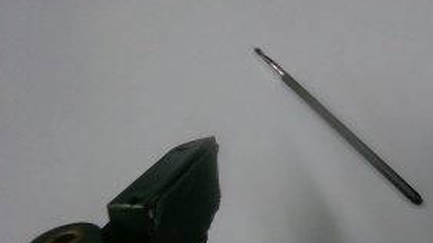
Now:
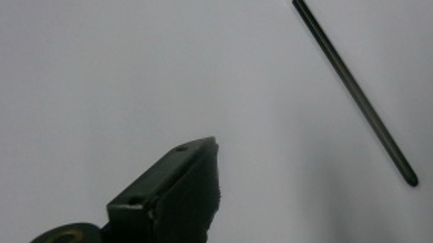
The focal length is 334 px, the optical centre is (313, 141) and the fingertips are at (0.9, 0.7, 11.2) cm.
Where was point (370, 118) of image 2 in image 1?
[365, 153]
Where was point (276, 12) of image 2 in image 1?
[265, 86]
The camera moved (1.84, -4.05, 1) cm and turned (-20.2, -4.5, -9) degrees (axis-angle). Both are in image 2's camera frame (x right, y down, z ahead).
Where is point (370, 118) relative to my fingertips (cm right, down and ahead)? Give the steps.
Same point in image 1: (365, 153)
Lens distortion: small
Corrected for the turn = (365, 153) rotated by (20.2, 4.5, 9) degrees = (403, 42)
Shift in y = 42 − 118 = -76 px
Pixels from centre = 42 − 141 = -99 px
Depth = (focal length × move down − pixels from centre × move ahead) / shift = (334 × (-4.05) − (-99) × 1) / (-76) = (-1352.7 − (-99)) / (-76) = -1253.7 / (-76) = 16.5 cm
Right of the camera = (x − centre x) × depth / focal length = (370 − 313) × 16.5 / 334 = 2.8 cm
Down from the camera = (y − centre y) × depth / focal length = (118 − 141) × 16.5 / 334 = -1.1 cm
From the fingertips = (right, down, depth) − fingertips = (2.8, -1.1, 16.5) − (0.9, 0.7, 11.2) = (1.9, -1.8, 5.3) cm
If I closed now, would that point be between the fingertips? no
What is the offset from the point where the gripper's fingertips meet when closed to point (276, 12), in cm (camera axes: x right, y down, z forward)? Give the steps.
Same point in image 1: (265, 86)
Lens distortion: small
Corrected for the turn = (265, 86) rotated by (20.2, 4.5, 9) degrees = (307, -53)
Shift in y = -53 − 12 = -65 px
Pixels from centre = -53 − 141 = -194 px
Depth = (focal length × move down − pixels from centre × move ahead) / shift = (334 × (-4.05) − (-194) × 1) / (-65) = (-1352.7 − (-194)) / (-65) = -1158.7 / (-65) = 17.8 cm
Right of the camera = (x − centre x) × depth / focal length = (276 − 313) × 17.8 / 334 = -2.0 cm
Down from the camera = (y − centre y) × depth / focal length = (12 − 141) × 17.8 / 334 = -6.9 cm
From the fingertips = (right, down, depth) − fingertips = (-2.0, -6.9, 17.8) − (0.9, 0.7, 11.2) = (-2.9, -7.6, 6.6) cm
If I closed now, would that point be between the fingertips? no
